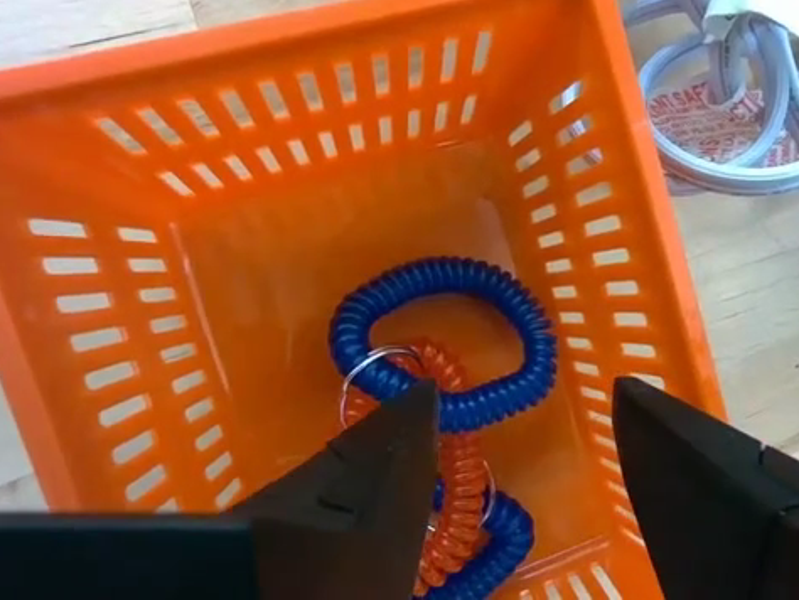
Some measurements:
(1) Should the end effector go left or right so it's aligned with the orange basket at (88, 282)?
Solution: left
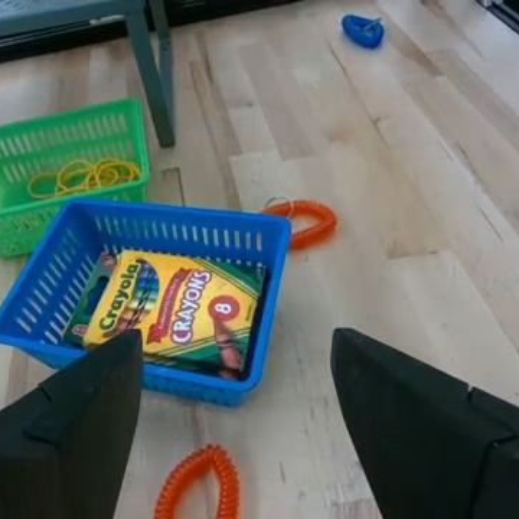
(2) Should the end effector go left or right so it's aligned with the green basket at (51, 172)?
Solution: left
